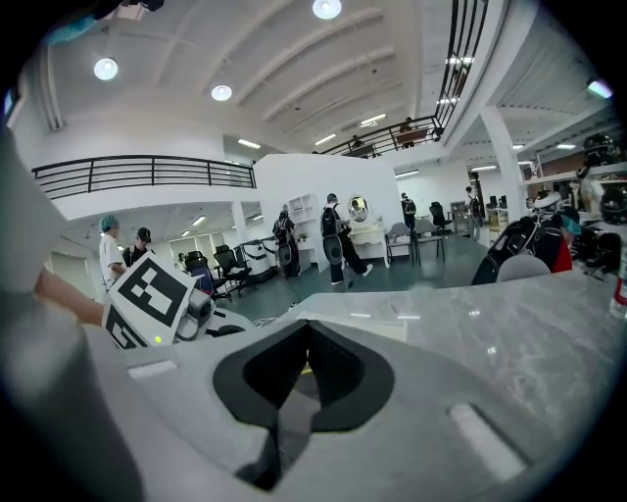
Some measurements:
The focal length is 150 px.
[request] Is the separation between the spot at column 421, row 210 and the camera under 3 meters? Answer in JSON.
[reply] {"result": false}
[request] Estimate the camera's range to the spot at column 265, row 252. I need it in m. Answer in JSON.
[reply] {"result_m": 3.86}
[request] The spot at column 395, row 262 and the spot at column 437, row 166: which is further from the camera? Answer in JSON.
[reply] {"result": "spot at column 437, row 166"}
